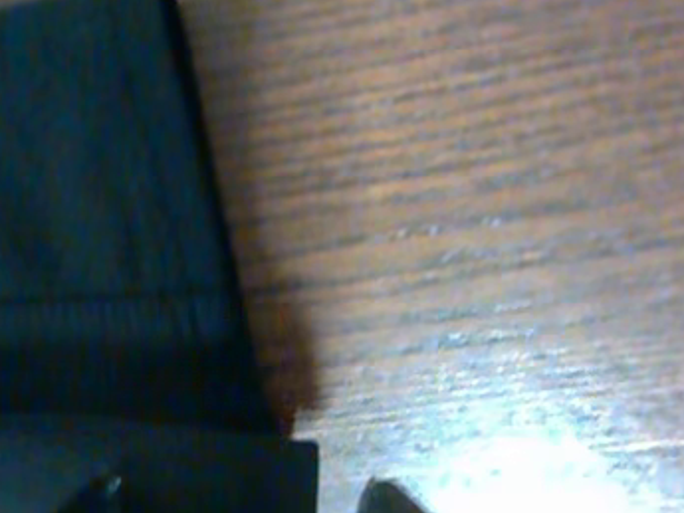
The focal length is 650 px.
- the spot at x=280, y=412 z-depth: 11 cm.
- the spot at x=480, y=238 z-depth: 11 cm.
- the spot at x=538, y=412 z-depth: 12 cm.
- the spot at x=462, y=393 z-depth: 12 cm.
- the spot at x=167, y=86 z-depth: 10 cm.
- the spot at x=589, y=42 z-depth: 11 cm.
